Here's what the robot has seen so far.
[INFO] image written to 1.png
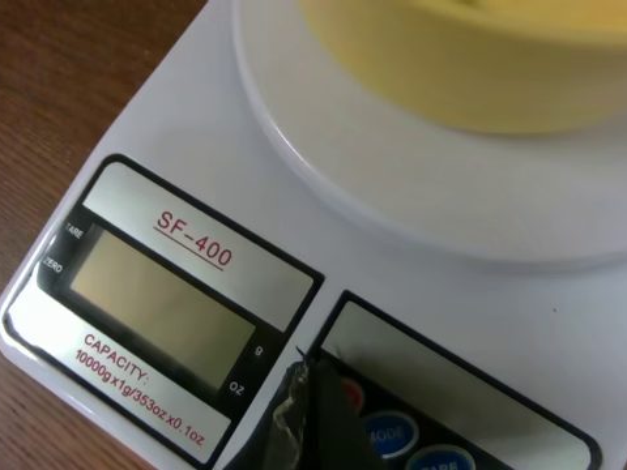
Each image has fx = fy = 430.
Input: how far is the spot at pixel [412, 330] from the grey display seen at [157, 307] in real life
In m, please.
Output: approximately 0.064 meters
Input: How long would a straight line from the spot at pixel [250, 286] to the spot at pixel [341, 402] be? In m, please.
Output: approximately 0.042 meters
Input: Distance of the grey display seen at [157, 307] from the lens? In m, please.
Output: approximately 0.109 meters
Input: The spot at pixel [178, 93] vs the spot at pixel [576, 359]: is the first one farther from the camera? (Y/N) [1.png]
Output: Y
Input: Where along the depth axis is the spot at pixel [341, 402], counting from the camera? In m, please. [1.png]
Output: approximately 0.073 meters
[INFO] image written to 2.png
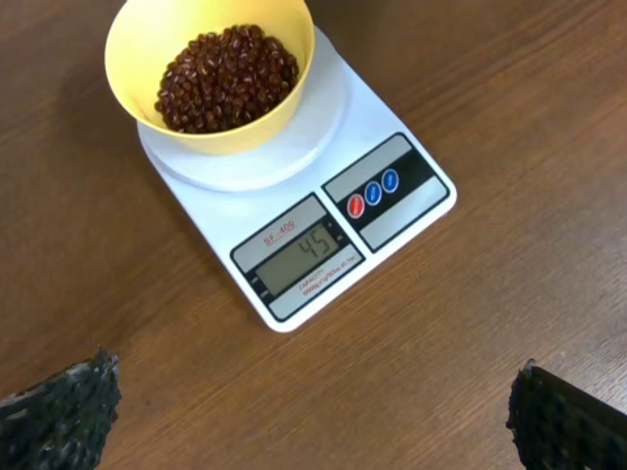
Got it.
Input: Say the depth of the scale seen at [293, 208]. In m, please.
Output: approximately 0.276 meters
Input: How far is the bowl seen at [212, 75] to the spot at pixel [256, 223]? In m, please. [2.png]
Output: approximately 0.100 meters
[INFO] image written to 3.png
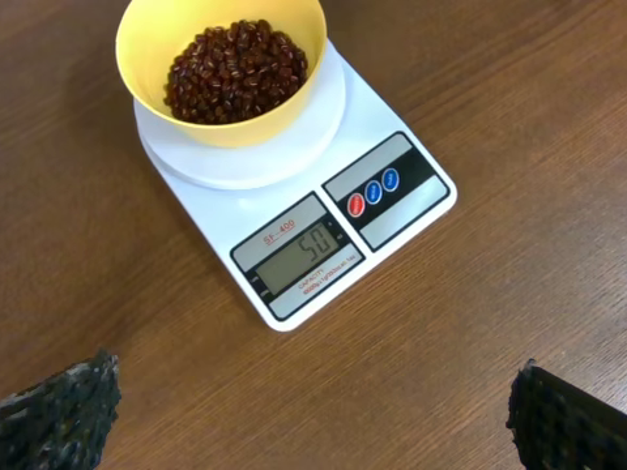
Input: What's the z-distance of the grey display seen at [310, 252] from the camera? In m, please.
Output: approximately 0.270 meters
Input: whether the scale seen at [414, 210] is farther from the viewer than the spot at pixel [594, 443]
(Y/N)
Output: Y
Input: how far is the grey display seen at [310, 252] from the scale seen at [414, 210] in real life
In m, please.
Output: approximately 0.074 meters
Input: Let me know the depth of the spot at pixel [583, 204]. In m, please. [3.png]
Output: approximately 0.290 meters
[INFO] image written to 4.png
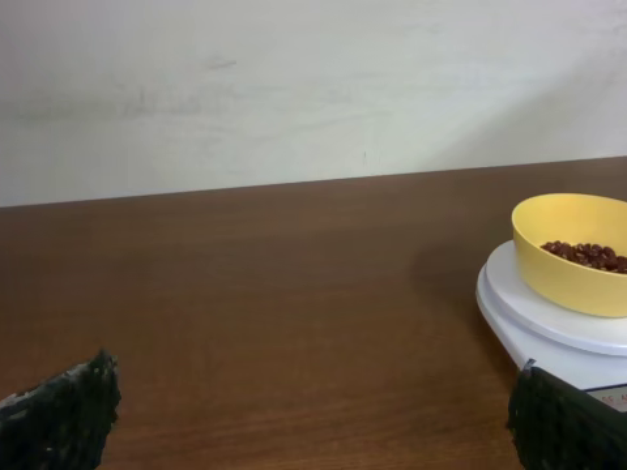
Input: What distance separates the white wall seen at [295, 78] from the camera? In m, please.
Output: approximately 0.557 meters
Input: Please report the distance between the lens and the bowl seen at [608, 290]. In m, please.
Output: approximately 0.268 meters
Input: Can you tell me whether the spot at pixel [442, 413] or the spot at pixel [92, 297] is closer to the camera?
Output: the spot at pixel [442, 413]
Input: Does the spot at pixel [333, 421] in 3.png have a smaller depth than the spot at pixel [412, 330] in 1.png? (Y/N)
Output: N
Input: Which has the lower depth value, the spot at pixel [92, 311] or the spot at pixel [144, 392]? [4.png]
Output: the spot at pixel [144, 392]
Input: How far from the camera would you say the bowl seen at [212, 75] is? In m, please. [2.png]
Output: approximately 0.274 meters
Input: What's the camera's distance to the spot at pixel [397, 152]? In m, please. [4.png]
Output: approximately 0.622 meters
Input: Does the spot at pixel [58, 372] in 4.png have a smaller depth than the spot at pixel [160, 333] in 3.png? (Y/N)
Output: N
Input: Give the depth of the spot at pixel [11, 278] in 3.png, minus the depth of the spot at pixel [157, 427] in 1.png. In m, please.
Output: 0.189 meters
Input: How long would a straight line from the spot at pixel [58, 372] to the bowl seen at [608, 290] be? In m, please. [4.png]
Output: approximately 0.400 meters
